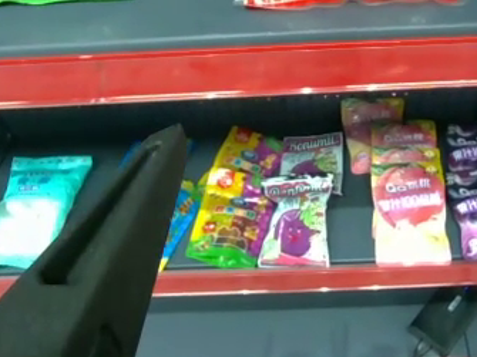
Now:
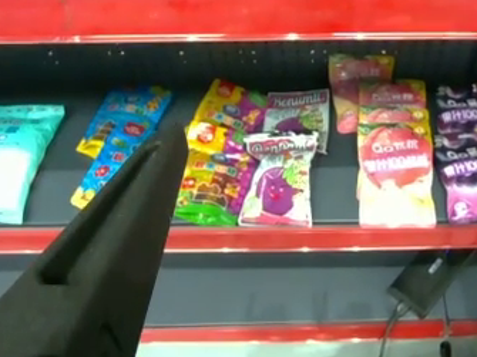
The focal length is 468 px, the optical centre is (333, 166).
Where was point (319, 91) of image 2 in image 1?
[333, 134]
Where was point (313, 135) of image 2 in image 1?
[328, 177]
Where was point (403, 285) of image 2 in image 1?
[423, 323]
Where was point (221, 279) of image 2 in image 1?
[241, 321]
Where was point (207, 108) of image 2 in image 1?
[226, 154]
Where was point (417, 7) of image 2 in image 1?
[419, 60]
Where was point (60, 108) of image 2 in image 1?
[88, 159]
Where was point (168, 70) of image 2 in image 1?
[189, 119]
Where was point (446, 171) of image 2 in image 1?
[459, 208]
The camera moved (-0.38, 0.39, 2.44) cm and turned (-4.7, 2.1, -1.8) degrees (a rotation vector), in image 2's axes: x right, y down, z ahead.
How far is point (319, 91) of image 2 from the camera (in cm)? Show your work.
Match in image 1: (333, 134)
Lens distortion: small
Without the rotation = (333, 134) rotated by (4.7, -2.1, 1.8) degrees = (317, 95)
Shift in y = 95 − 91 = 4 px, too small to triangulate
Estimated depth ≈ 78.7 cm
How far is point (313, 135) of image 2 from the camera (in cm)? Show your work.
Match in image 1: (328, 177)
Lens distortion: small
Without the rotation = (328, 177) rotated by (4.7, -2.1, 1.8) degrees = (311, 138)
Shift in y = 138 − 135 = 3 px, too small to triangulate
Estimated depth ≈ 70.3 cm
